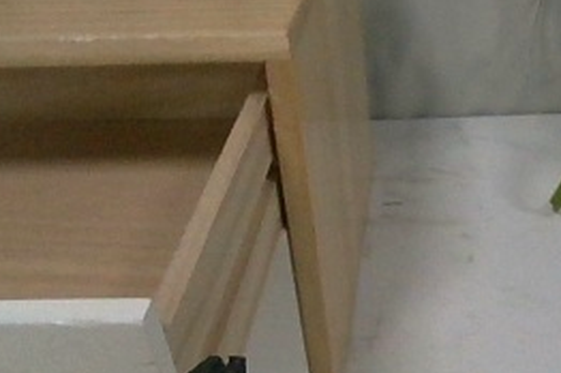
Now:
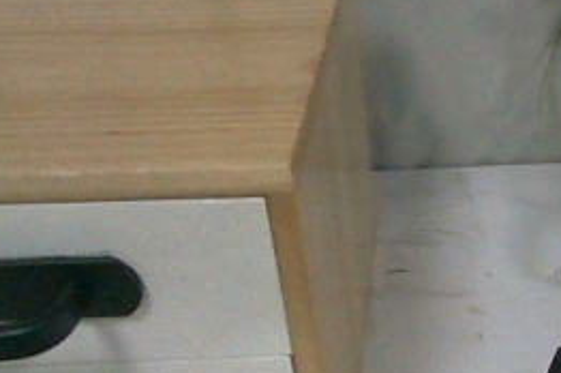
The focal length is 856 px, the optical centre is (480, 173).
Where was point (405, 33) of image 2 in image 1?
out of view
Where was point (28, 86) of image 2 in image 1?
out of view
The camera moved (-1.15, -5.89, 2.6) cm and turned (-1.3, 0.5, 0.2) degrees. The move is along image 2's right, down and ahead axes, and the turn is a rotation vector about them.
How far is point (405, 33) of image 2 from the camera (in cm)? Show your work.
In image 1: out of view, so can't triangulate
Depth by eye ≈ 62.0 cm
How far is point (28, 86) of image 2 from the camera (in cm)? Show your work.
In image 1: out of view, so can't triangulate
Depth by eye ≈ 36.1 cm
